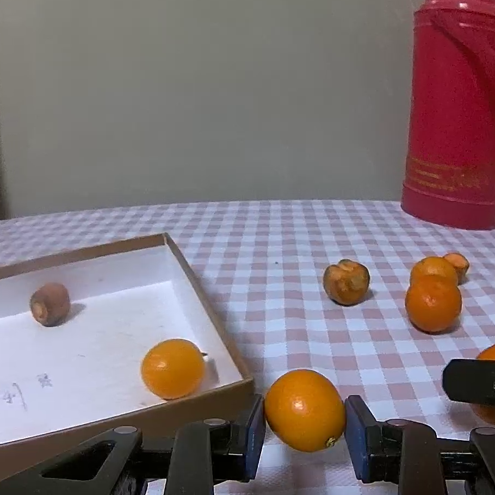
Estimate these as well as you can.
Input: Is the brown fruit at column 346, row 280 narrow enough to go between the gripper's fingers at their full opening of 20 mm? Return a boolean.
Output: False
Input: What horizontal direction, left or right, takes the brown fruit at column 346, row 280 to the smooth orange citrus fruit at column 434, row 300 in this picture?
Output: Right.
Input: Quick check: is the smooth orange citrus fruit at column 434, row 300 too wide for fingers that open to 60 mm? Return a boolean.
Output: False
